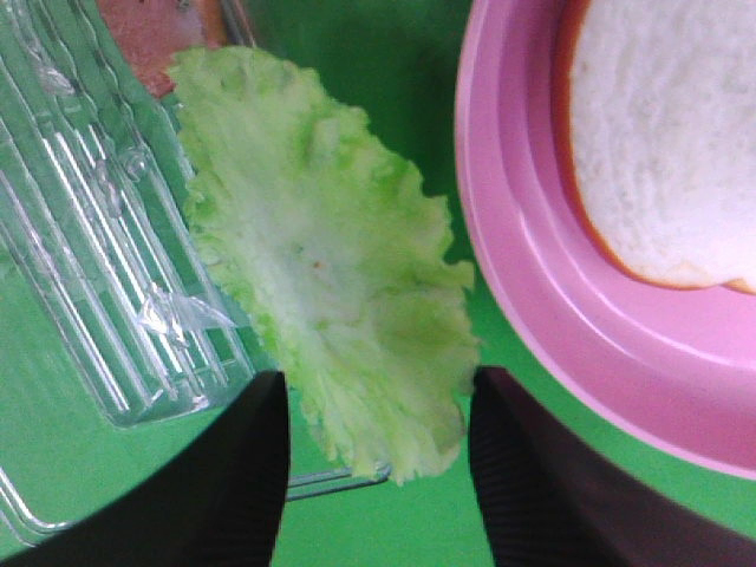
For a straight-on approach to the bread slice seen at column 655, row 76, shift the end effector 3 inches right and 2 inches up.
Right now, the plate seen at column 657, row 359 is 4 inches from the gripper tips.
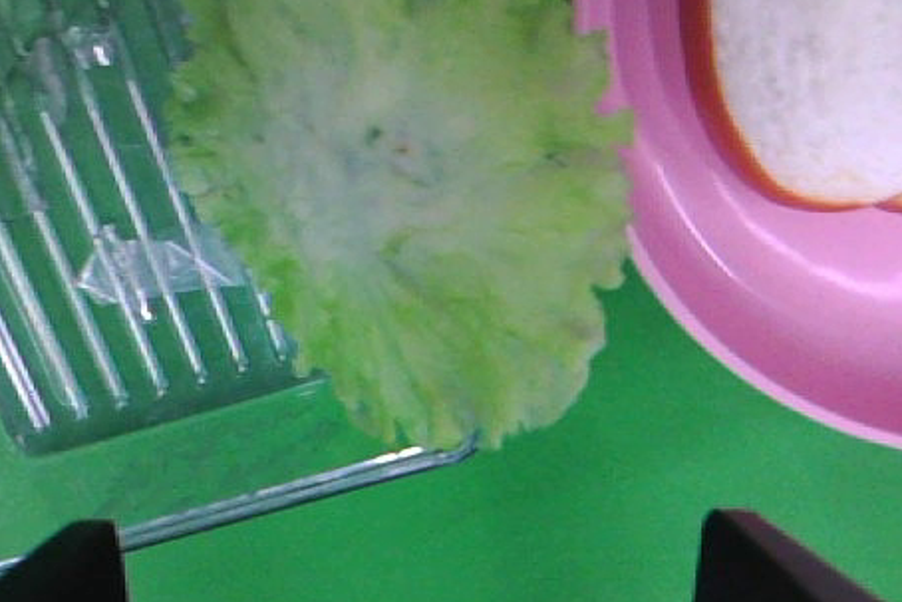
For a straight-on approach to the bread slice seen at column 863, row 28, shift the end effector 4 inches right and 2 inches up.
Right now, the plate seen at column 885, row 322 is 6 inches from the gripper tips.
